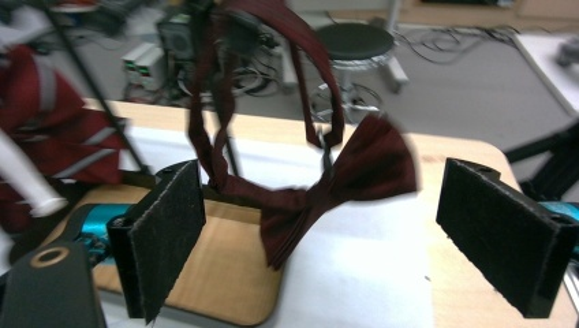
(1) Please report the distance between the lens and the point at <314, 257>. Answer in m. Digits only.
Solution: 0.235
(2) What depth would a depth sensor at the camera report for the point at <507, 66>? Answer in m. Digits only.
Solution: 1.757
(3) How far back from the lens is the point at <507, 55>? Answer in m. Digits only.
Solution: 1.846
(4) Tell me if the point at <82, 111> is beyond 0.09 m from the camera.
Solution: Yes.
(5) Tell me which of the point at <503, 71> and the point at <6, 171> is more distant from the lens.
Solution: point at <503, 71>
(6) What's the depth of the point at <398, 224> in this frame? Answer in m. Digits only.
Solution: 0.254
